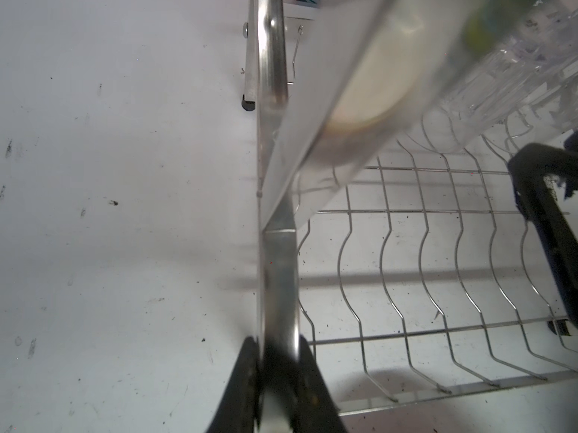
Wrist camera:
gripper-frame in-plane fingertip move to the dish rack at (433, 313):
Right 5.9 inches / down 4.0 inches.
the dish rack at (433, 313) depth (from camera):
9.1 inches.
